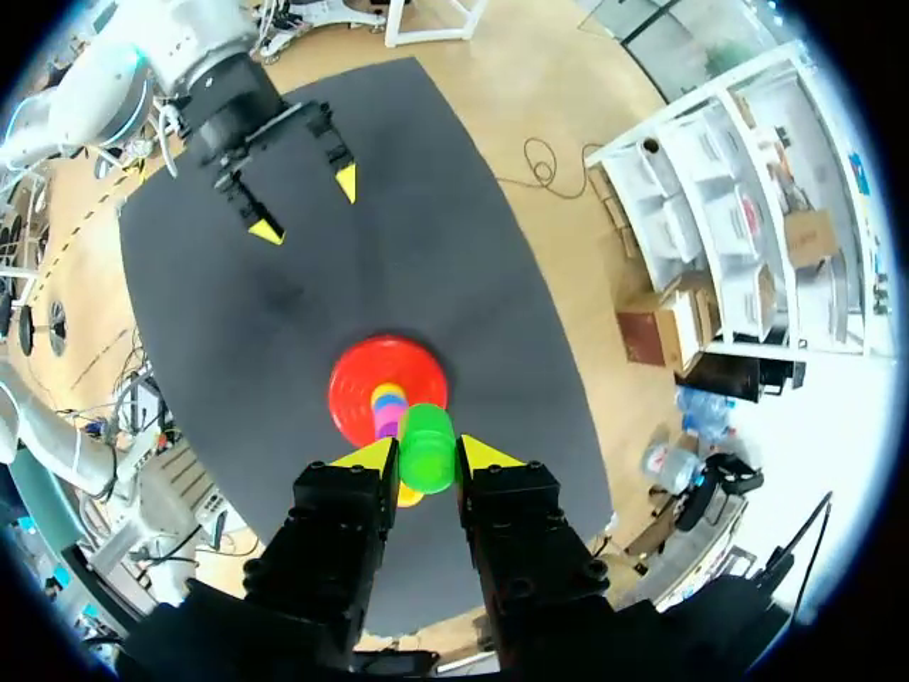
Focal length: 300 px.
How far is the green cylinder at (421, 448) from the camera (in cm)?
11.2
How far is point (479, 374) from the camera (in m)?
0.455
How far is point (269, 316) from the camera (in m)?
0.388
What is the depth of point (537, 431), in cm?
48.4
